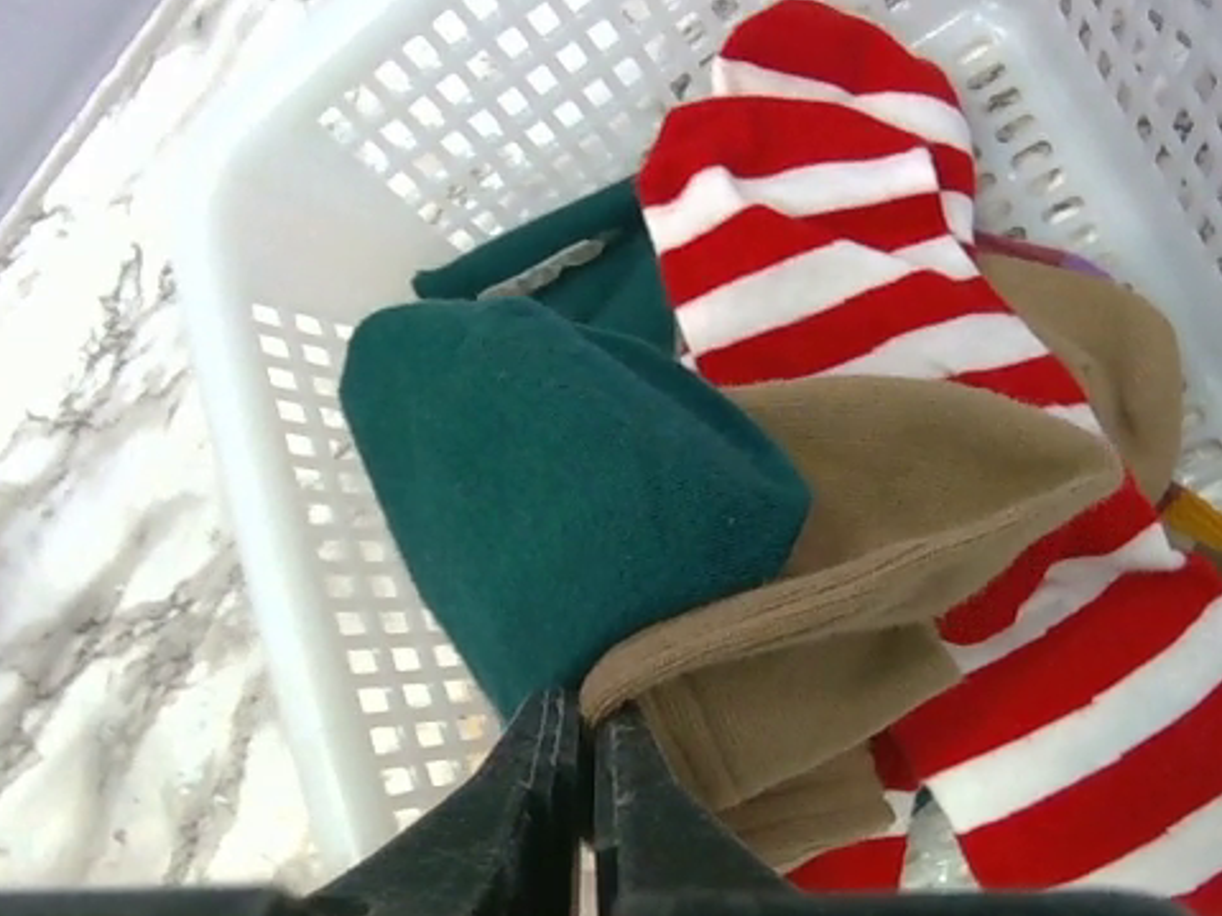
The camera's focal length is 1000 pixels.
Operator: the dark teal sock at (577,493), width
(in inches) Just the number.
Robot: 2.3
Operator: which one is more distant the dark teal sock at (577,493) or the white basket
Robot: white basket
